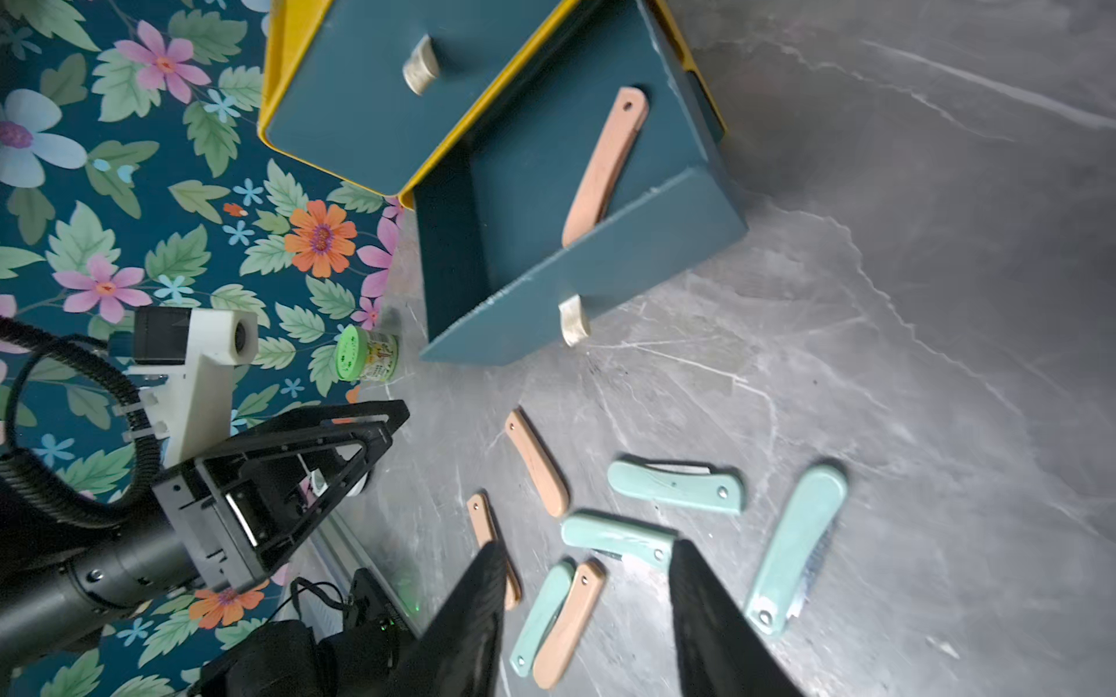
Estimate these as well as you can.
Side to side, the width of the green-lidded jar is about 81 mm.
The drawer at column 494, row 197 appears at a camera distance of 308 mm.
